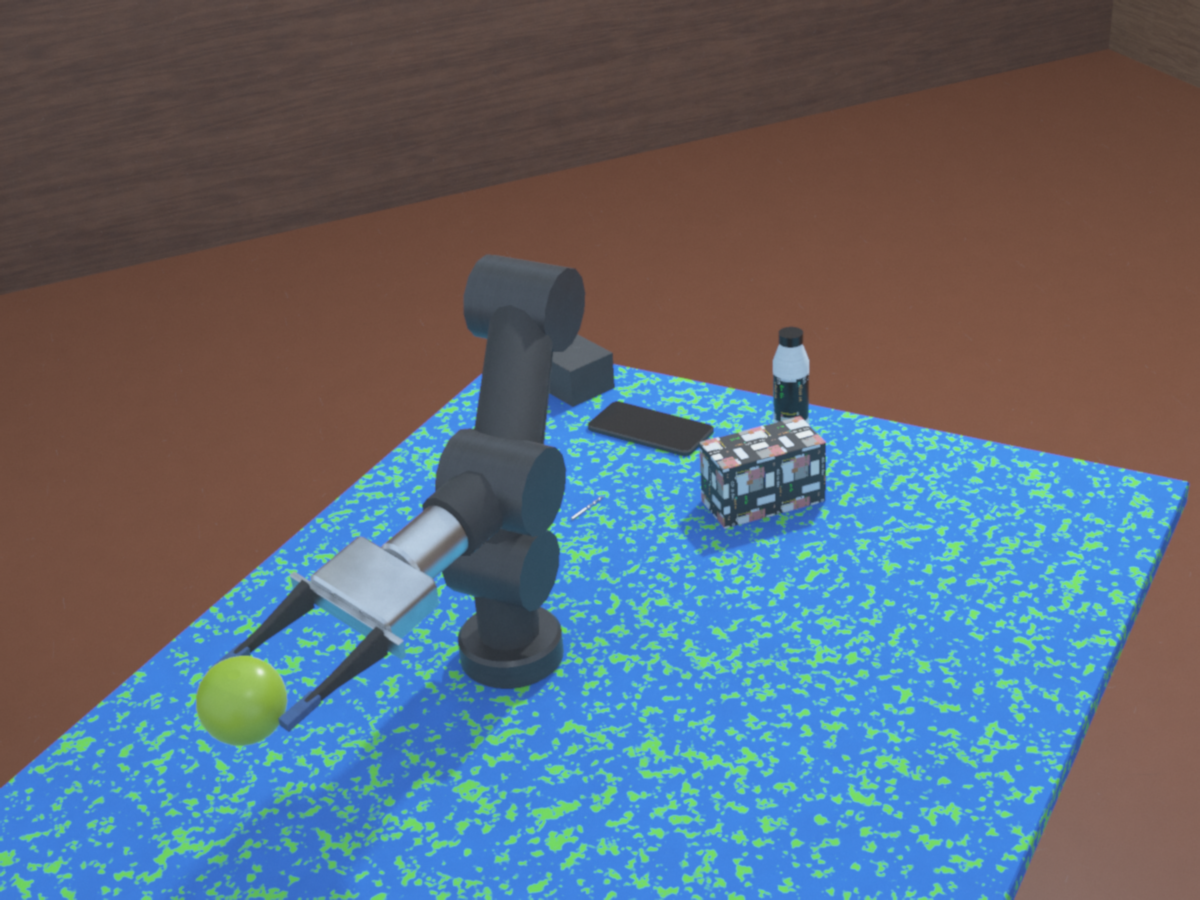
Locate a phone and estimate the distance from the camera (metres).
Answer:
[650, 428], 2.110 metres

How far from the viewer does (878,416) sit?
340.4cm

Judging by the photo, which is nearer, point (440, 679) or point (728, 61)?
point (440, 679)

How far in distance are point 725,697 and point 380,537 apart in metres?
0.49

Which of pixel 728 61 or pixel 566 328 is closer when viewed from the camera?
pixel 566 328

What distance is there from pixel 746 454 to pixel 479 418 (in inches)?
18.36

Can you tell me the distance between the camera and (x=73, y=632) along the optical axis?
2954 mm

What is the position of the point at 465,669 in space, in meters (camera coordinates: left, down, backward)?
(0.136, 0.223, -1.724)

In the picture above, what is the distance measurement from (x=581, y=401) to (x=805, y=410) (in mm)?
295

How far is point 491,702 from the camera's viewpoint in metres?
1.69

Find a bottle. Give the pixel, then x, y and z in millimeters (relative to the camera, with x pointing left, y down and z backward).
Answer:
[790,377], at (-230, -87, -2050)

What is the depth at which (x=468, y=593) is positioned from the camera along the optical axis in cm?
168.7

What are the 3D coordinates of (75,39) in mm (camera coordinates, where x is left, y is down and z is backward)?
(1216, -951, -3941)

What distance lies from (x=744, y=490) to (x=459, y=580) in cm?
39.3

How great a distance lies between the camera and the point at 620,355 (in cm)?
369.0

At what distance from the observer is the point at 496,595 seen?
165.9 centimetres

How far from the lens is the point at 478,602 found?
1691mm

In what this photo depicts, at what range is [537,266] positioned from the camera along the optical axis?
5.253ft

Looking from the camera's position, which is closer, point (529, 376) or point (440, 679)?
point (529, 376)
